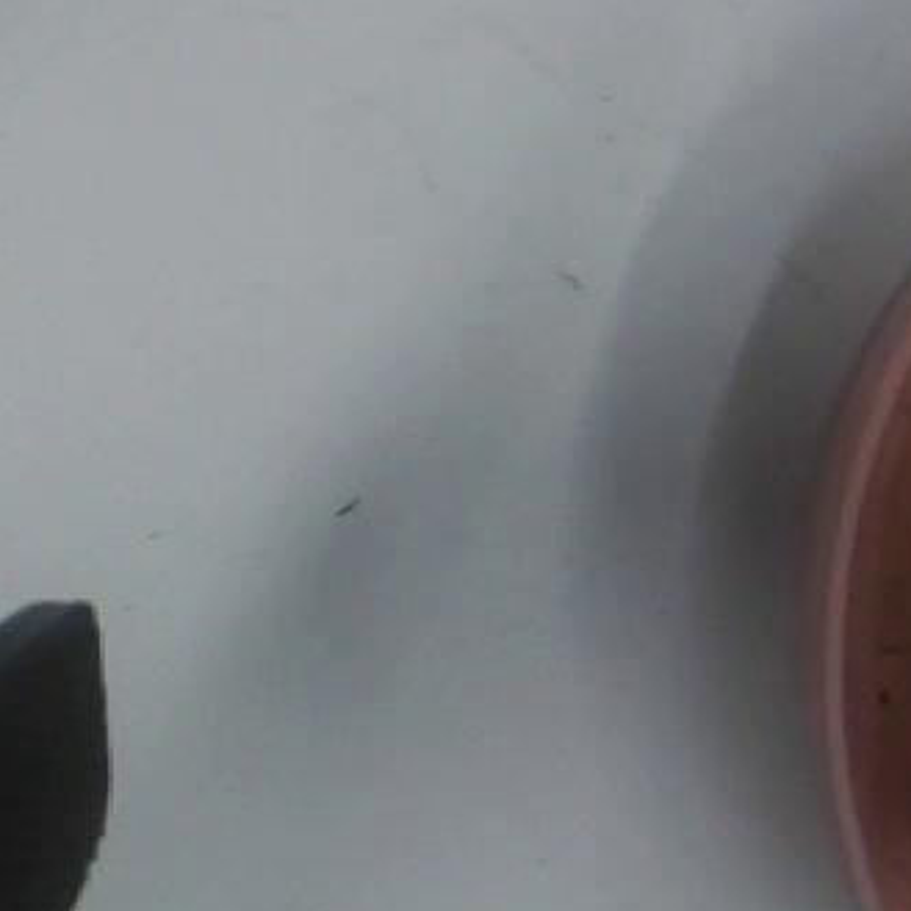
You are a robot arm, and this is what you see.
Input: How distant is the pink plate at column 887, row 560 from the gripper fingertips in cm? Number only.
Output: 13.5
